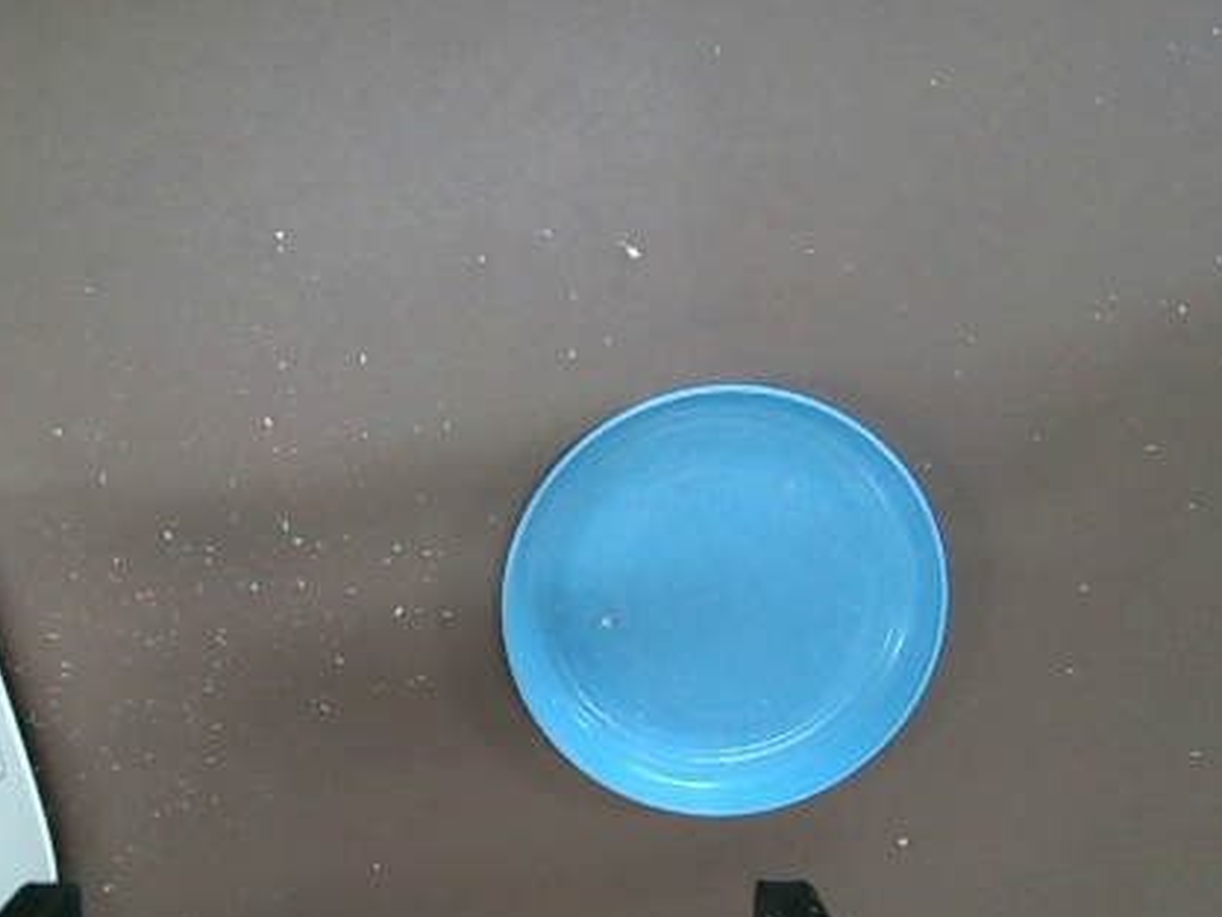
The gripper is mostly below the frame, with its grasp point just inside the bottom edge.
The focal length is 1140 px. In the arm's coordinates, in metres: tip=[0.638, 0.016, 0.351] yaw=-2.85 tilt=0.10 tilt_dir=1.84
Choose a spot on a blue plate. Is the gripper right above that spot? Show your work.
Blue plate: pixel (729, 565)
Going straight down, the gripper lands at: (473, 469)
Error right in the picture ≈ 0.117 m
Error up in the picture ≈ -0.046 m
Picture right, in the arm's axes = (cos(yaw), sin(yaw)) = (cos(-2.85), sin(-2.85)) = (-0.958, -0.287)
Picture up, in the arm's axes = (-sin(yaw), cos(yaw)) = (0.287, -0.958)
Move = error right * picture right + error up * picture up = 0.117 * (-0.958, -0.287) + (-0.046) * (0.287, -0.958) = (-0.125, 0.010) m
New position = tip + move = (0.638, 0.016) + (-0.125, 0.010) = (0.513, 0.026) m
Distance to move = sqrt((-0.125)^2 + 0.010^2) = 0.125 m
Lined up (within 0.02 m)? 0.125 >= 0.02, so no
